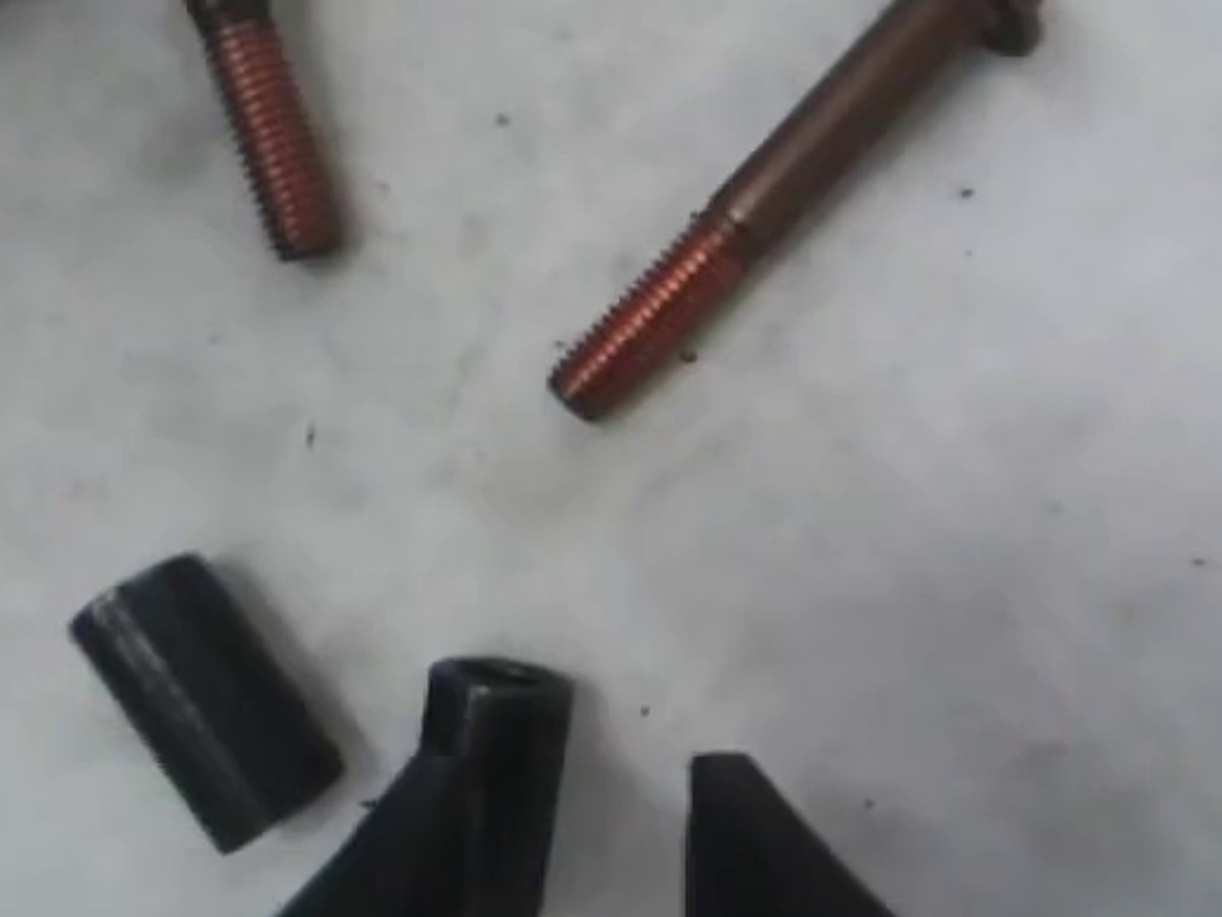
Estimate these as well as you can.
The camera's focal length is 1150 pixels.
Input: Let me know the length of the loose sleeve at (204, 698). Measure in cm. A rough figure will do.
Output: It comes to about 3 cm.
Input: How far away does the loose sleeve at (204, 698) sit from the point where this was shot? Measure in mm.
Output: It's about 137 mm away.
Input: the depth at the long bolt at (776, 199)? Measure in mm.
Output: It's roughly 135 mm from the lens.
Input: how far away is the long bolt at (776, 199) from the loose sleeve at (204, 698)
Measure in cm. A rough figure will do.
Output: About 9 cm.
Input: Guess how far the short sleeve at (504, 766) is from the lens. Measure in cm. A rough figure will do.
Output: It's about 14 cm away.
